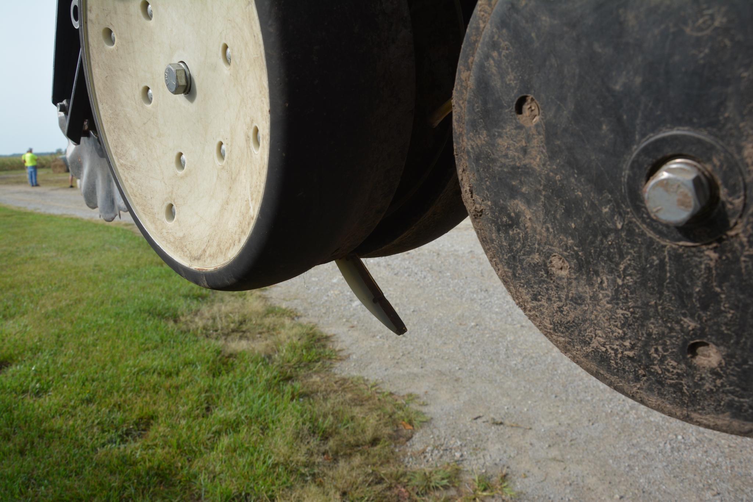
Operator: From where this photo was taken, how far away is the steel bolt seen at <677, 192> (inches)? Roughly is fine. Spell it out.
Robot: sixteen inches
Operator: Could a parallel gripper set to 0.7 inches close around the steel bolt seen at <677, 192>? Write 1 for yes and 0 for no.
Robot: 0
